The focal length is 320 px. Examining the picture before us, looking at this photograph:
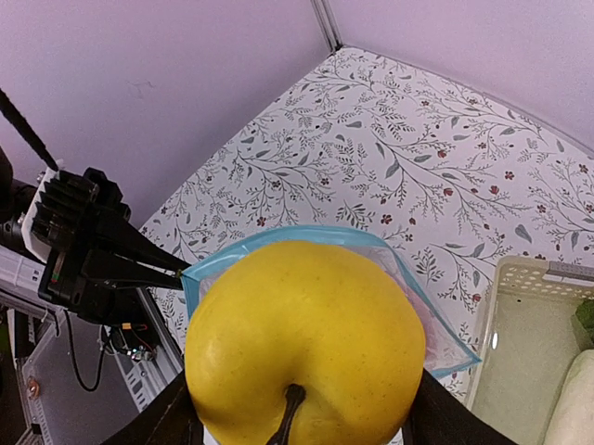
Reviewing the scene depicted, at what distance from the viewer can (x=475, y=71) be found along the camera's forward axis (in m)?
0.49

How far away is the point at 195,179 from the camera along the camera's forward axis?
2.132 feet

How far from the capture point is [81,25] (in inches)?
15.09

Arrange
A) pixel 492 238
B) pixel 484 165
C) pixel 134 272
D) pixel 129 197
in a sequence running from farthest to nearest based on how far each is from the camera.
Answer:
pixel 129 197
pixel 484 165
pixel 492 238
pixel 134 272

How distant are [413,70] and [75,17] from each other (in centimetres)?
66.2

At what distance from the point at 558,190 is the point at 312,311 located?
499 mm

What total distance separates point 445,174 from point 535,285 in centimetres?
22.1

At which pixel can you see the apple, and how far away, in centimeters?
(306,344), 7.2 centimeters

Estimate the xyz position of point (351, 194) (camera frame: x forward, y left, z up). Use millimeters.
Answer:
(498, -84, 42)

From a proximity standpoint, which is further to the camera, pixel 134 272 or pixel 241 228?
pixel 241 228

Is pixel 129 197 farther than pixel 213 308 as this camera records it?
Yes

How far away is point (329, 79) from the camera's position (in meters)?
0.66

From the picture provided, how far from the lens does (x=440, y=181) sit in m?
0.45

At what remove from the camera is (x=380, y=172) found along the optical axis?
0.50m

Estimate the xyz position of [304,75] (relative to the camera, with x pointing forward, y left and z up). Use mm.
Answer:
(698, -15, 344)

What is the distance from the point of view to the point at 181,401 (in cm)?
7.2

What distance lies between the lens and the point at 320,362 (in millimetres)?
72

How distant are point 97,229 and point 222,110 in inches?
21.97
